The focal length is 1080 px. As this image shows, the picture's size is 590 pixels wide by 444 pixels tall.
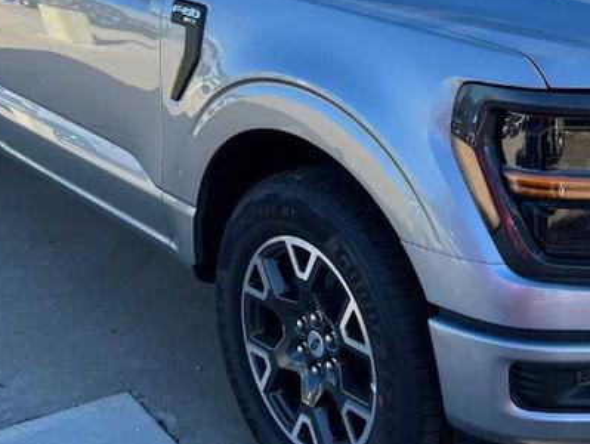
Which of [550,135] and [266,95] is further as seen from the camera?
[266,95]

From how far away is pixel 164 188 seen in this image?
127 inches

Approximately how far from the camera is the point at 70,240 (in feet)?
16.0

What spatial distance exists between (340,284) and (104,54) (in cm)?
119

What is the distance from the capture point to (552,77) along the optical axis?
2109 mm

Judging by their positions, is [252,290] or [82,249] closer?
[252,290]

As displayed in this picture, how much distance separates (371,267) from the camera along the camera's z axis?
2.44 metres

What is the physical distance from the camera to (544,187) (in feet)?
7.03

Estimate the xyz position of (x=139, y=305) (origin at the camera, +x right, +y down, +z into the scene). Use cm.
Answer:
(-58, 31, 420)

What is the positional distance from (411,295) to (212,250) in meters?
0.94

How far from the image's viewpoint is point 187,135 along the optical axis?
3.03 metres

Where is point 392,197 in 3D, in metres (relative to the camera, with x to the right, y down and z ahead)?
(0.21, -0.05, 2.34)

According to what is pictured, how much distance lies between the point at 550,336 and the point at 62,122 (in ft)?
6.91

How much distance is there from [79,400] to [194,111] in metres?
1.08

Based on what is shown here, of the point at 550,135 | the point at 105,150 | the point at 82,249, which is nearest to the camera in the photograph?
the point at 550,135

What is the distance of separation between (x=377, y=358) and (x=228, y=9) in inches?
39.0

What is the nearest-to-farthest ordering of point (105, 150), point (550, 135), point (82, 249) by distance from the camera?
point (550, 135) → point (105, 150) → point (82, 249)

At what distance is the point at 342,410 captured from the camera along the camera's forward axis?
275 centimetres

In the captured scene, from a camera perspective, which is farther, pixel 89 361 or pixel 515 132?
pixel 89 361

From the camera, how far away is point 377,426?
256 cm

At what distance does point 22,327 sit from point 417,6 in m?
2.21

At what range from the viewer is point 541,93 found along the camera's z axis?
2.12 meters

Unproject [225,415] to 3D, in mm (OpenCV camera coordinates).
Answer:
(-207, 585, 3400)
